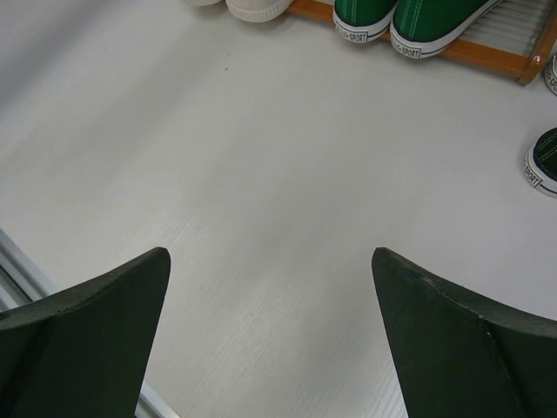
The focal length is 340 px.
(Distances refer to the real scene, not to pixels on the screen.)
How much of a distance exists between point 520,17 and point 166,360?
52.8 centimetres

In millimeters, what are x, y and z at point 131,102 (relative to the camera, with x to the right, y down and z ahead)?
(-195, -145, 450)

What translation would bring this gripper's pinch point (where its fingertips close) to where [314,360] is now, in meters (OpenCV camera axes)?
(0.036, 0.114, 0.157)

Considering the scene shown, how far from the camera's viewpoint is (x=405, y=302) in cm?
11.4

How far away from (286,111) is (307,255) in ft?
0.572

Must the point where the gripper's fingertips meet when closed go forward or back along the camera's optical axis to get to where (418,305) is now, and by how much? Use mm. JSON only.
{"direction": "back", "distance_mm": 45}

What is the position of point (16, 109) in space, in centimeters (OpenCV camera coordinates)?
(-37.7, -14.8, 48.6)

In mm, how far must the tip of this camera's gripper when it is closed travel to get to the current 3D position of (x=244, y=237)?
211

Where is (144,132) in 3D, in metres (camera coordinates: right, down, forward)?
(-0.168, -0.100, 0.428)

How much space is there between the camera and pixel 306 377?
303mm

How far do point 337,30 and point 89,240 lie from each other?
1.234 ft

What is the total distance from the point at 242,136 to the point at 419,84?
0.209 m

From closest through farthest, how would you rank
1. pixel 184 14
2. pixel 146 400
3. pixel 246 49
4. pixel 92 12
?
pixel 146 400, pixel 246 49, pixel 184 14, pixel 92 12

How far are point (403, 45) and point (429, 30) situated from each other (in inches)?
1.18

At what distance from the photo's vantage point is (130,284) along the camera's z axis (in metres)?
0.110

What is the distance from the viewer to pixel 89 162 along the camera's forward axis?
42.9 centimetres

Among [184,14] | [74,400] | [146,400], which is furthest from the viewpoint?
[184,14]

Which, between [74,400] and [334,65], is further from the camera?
[334,65]

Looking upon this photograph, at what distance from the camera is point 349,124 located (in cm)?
38.0

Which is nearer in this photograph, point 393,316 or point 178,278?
point 393,316

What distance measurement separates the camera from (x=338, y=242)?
0.338 meters

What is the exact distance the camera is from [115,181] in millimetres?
412

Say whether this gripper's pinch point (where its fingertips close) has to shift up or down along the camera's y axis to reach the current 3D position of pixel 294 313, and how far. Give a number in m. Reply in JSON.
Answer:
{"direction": "down", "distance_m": 0.076}

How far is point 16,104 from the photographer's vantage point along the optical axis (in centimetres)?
48.9

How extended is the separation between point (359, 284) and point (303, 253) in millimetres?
61

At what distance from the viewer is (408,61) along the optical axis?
39.3cm

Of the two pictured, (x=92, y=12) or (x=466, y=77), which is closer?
(x=466, y=77)
